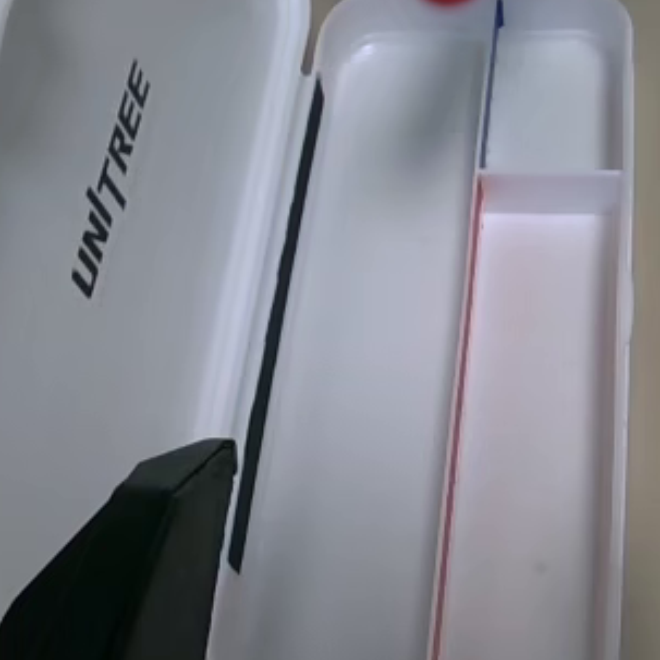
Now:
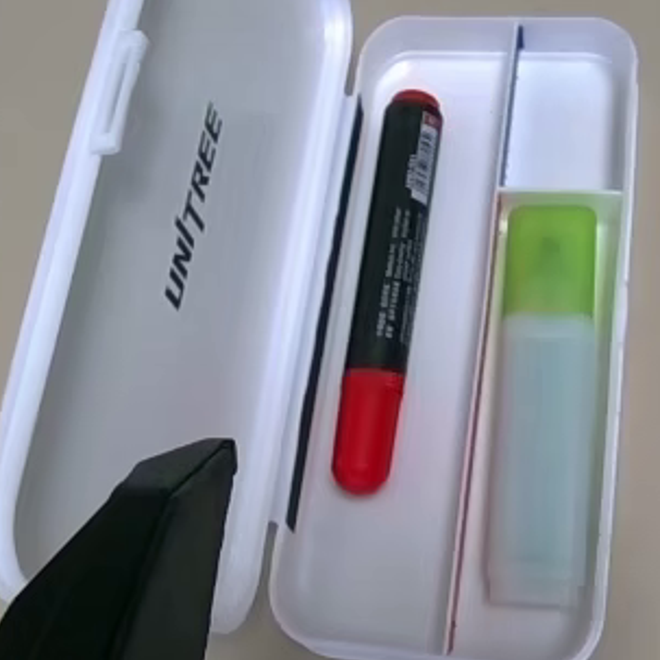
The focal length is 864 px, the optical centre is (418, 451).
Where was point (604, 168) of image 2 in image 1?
[598, 150]
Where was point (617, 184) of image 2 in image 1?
[615, 164]
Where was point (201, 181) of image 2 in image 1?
[122, 150]
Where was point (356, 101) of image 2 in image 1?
[314, 81]
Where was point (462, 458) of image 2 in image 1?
[442, 482]
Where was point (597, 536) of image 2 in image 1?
[607, 573]
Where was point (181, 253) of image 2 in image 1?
[95, 231]
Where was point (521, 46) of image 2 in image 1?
[501, 23]
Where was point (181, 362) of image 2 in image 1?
[93, 362]
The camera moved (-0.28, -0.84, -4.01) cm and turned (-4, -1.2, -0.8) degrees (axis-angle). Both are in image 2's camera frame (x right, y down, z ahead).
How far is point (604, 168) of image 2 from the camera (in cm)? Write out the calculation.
Match in image 1: (598, 150)
Lens distortion: small
Without the rotation = (598, 150) rotated by (4, 1.2, 0.8) degrees = (627, 82)
Parallax in y = 82 - 168 = -86 px
Pixels from centre = 82 - 451 = -369 px
Depth = (focal length * move down - pixels from centre * move ahead) / parallax = (864 * (-0.84) - (-369) * (-4.01)) / (-86) = (-725.76 - 1479.69) / (-86) = -2205.45 / (-86) = 25.6 cm
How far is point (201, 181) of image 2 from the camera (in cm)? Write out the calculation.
Match in image 1: (122, 150)
Lens distortion: small
Without the rotation = (122, 150) rotated by (4, 1.2, 0.8) degrees = (139, 79)
Parallax in y = 79 - 181 = -102 px
Pixels from centre = 79 - 451 = -372 px
Depth = (focal length * move down - pixels from centre * move ahead) / parallax = (864 * (-0.84) - (-372) * (-4.01)) / (-102) = (-725.76 - 1491.72) / (-102) = -2217.48 / (-102) = 21.7 cm
